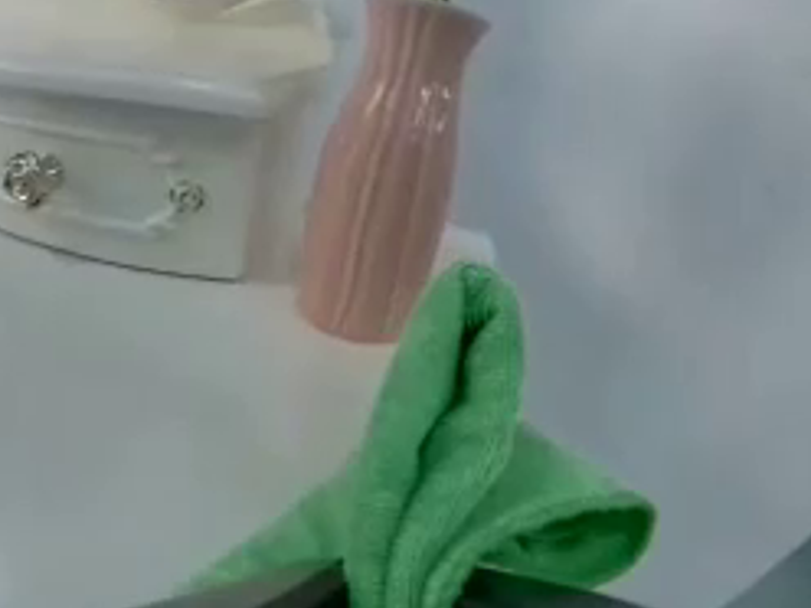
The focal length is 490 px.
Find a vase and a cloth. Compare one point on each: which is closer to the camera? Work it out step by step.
Vase: pixel (380, 168), depth ≈ 16.6 cm
Cloth: pixel (449, 475), depth ≈ 9.5 cm
Depths: 9.5 < 16.6
Closer to the camera: cloth
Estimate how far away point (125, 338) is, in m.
0.176
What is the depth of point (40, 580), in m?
0.101
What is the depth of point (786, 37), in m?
0.241
